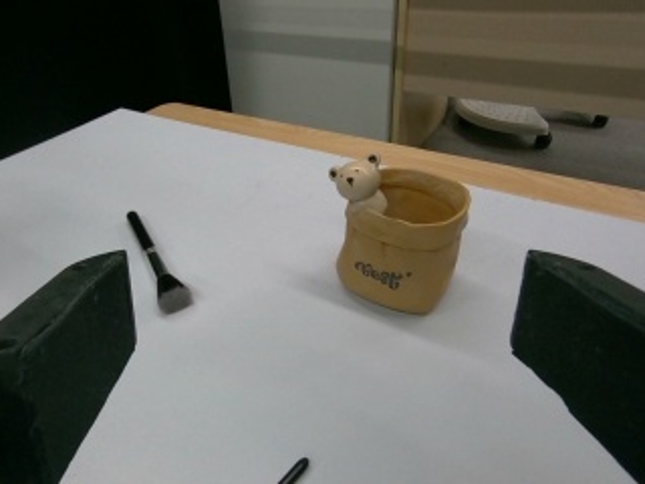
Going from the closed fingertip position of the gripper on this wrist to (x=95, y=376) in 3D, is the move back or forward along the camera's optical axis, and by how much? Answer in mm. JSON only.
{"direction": "back", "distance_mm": 38}

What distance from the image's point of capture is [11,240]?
394mm

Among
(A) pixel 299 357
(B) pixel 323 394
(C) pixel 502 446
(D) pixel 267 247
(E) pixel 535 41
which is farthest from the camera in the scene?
(E) pixel 535 41

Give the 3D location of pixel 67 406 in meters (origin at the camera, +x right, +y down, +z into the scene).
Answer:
(-0.040, 0.026, 0.066)

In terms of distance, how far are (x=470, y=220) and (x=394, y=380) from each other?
0.186m

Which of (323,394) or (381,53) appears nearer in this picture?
(323,394)

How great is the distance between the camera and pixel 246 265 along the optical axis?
0.356 meters

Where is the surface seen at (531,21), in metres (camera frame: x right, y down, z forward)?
(0.569, -0.607, 1.252)

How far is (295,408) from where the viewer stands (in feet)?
0.829

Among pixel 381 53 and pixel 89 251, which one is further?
pixel 381 53

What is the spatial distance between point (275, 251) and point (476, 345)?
17.1 cm

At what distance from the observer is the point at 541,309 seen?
0.091 metres

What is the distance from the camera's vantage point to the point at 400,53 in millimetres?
1458

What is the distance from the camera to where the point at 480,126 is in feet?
6.095

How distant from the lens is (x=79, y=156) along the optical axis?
54.0cm

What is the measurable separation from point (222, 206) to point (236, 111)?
1574 millimetres

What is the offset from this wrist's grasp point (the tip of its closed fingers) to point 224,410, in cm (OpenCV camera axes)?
(-5.6, 9.2, 13.9)

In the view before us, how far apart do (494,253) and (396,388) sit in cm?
15.6

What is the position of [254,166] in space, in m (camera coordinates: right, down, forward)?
(-0.078, -0.086, 0.495)

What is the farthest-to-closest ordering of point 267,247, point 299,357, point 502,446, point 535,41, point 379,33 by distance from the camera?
point 379,33 → point 535,41 → point 267,247 → point 299,357 → point 502,446

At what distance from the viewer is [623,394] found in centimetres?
7.5

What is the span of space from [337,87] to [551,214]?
1332 mm

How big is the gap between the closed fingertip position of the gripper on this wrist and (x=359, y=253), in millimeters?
185

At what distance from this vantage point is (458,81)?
1436 millimetres

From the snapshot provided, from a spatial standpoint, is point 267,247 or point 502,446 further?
point 267,247

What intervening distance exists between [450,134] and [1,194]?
1.792 m

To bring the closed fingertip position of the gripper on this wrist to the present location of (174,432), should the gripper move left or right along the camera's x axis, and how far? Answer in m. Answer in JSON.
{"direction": "left", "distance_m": 0.082}
